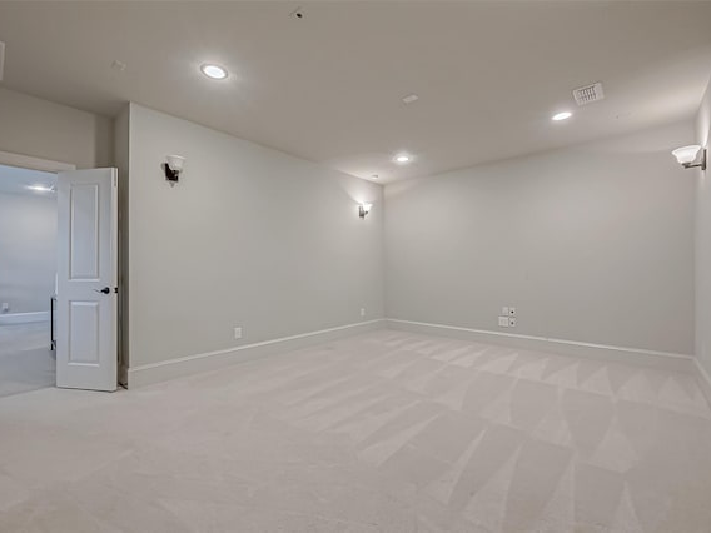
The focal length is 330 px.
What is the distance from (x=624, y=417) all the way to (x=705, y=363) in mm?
1356

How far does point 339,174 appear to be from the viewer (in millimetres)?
5624

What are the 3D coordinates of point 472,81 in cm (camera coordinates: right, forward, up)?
(103, 292, 162)

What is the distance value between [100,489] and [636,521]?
2.65 m

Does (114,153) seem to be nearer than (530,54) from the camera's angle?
No

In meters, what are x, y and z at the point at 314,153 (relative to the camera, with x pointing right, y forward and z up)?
(-0.59, 4.73, 1.63)

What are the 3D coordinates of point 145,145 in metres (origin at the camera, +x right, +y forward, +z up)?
(-2.16, 3.32, 1.24)

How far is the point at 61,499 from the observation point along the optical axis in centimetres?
163

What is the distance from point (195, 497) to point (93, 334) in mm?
2412

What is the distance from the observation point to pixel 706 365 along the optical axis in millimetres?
3123

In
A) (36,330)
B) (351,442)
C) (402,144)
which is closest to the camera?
(351,442)

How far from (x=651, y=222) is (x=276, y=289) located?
15.3ft

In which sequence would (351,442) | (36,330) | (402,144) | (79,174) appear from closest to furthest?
(351,442) → (79,174) → (402,144) → (36,330)

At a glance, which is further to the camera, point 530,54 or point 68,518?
point 530,54

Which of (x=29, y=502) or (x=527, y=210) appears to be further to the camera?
(x=527, y=210)

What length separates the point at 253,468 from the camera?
1910mm

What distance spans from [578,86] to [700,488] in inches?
121

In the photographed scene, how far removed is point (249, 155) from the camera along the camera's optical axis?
426cm

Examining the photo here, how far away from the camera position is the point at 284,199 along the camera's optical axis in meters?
4.70

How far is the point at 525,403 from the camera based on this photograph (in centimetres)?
286

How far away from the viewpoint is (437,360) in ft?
13.6

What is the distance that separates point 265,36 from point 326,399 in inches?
115

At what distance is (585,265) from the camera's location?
4332 millimetres
